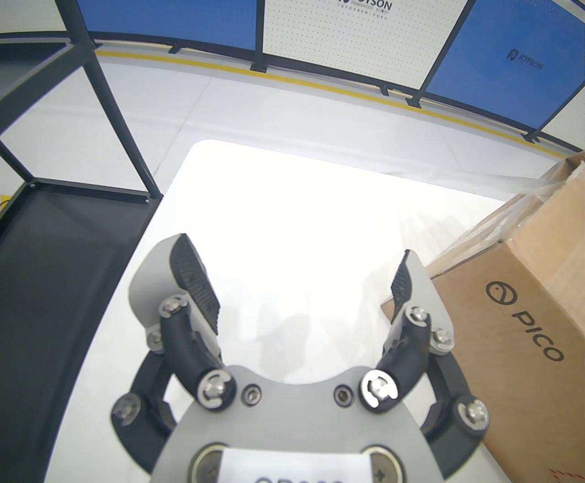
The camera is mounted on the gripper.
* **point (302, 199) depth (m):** 0.337
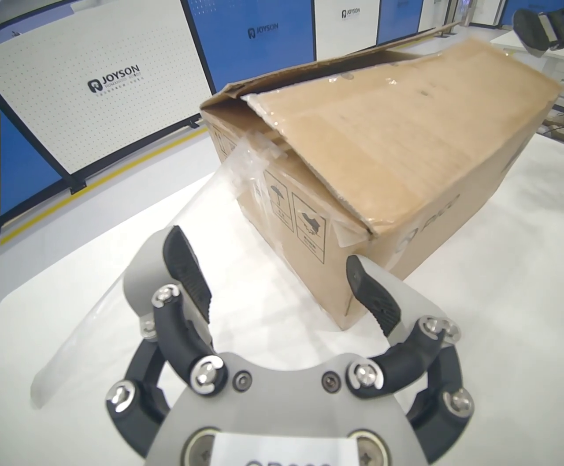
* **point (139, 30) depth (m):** 1.460
